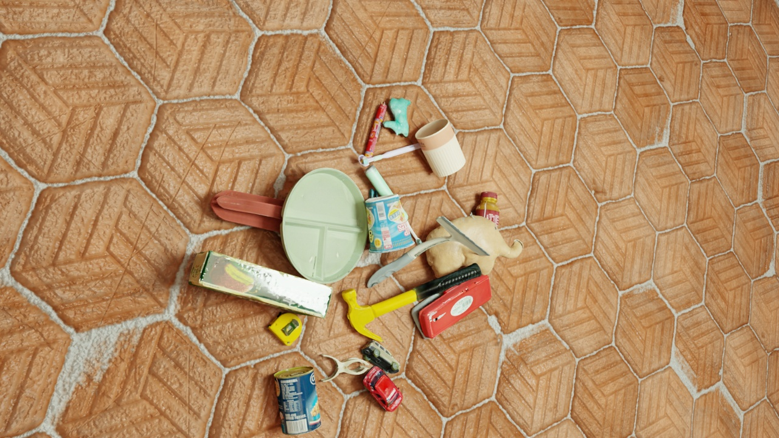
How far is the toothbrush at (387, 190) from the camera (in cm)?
122.2
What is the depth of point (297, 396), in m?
1.016
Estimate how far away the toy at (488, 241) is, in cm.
125.1
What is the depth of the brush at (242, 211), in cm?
105.0
